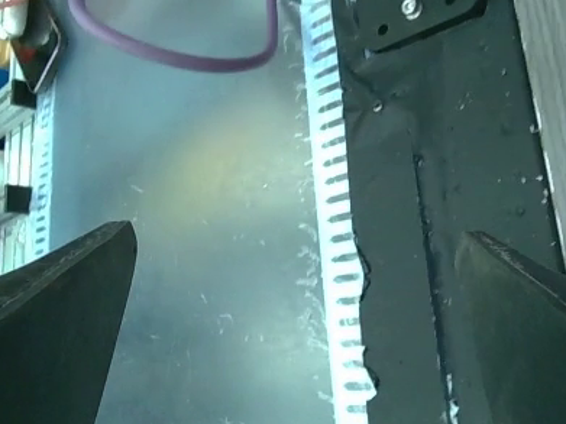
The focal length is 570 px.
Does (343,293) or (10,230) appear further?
(10,230)

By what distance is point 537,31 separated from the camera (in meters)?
0.244

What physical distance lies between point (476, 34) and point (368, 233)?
11.3 centimetres

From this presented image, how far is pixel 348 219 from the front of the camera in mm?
308

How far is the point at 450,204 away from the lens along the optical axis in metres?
0.266

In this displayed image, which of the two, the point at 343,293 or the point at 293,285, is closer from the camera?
the point at 343,293

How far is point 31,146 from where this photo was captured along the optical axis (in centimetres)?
62.4

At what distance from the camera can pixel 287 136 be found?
34.7 centimetres

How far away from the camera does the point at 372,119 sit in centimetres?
30.2

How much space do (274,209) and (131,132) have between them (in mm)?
190

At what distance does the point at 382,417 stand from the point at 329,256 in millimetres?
86

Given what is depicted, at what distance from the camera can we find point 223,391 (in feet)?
1.195

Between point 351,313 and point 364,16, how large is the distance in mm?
161

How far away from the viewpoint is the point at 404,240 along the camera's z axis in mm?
281

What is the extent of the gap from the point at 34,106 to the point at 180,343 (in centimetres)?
36.3

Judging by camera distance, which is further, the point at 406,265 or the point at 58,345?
the point at 406,265

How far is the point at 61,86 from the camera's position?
586 millimetres

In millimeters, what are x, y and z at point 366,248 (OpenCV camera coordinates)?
(44, 19, 297)

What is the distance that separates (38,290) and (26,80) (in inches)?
23.02

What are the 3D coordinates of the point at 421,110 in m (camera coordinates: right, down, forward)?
(0.070, -0.051, 0.281)

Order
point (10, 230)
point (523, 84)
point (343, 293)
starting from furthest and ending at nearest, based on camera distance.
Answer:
point (10, 230) > point (343, 293) > point (523, 84)

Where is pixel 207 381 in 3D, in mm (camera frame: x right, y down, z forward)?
(-48, 109, 376)

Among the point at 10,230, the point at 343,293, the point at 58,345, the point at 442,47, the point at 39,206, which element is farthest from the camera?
the point at 10,230
